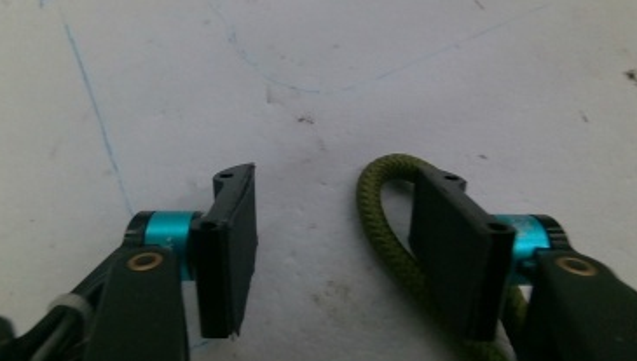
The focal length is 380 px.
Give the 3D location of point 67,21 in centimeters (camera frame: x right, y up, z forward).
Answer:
(-9.5, 6.0, 13.6)

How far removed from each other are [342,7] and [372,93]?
4.1 centimetres

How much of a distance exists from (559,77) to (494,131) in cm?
3.5

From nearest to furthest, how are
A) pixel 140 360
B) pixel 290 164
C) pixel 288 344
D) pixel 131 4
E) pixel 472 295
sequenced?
pixel 140 360 → pixel 472 295 → pixel 288 344 → pixel 290 164 → pixel 131 4

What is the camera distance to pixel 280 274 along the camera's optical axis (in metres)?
0.103

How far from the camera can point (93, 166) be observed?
0.370ft

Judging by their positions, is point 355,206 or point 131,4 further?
point 131,4

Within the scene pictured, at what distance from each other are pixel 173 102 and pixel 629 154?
0.481 ft

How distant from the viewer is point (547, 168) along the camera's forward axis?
12.0 cm

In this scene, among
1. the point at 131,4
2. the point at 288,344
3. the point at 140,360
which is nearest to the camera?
the point at 140,360

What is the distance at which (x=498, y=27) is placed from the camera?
0.469ft

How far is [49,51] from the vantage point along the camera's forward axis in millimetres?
130

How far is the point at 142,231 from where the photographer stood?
0.238 feet

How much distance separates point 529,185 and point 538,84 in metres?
0.040

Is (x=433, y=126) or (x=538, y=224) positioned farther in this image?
(x=433, y=126)

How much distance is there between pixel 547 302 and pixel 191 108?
0.108 meters

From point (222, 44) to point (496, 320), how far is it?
11.9 cm

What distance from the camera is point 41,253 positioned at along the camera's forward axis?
0.101 metres

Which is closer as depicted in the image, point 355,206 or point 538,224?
point 538,224

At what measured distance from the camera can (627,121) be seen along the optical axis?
128mm

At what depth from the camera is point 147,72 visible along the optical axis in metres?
0.128

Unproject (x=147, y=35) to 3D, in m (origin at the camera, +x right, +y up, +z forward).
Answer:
(-0.063, 0.053, 0.135)

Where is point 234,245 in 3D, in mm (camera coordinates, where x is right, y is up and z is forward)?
(-16, -12, 72)
